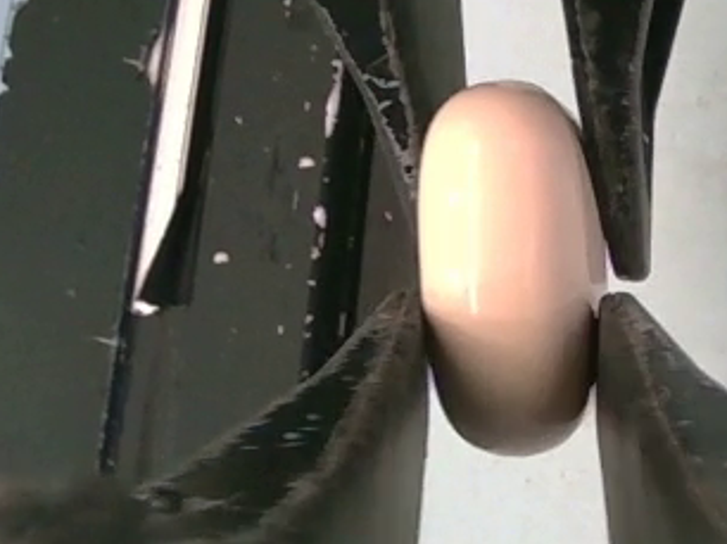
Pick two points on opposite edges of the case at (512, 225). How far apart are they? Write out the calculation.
Physical size: about 5.0 cm
Edges: (508, 81), (519, 454)
Apparent size = sqrt((519 - 508)^2 + (454 - 81)^2) = 373 px
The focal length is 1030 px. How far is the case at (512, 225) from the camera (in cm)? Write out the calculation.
Distance = focal length * physical size / apparent size = 1030 * 5.0 / 373 = 13.8 cm
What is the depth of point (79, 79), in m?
0.333
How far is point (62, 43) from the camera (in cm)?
33.8
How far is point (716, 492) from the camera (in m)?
0.078
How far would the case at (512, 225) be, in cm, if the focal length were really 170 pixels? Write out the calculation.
Distance = focal length * physical size / apparent size = 170 * 5.0 / 373 = 2.3 cm
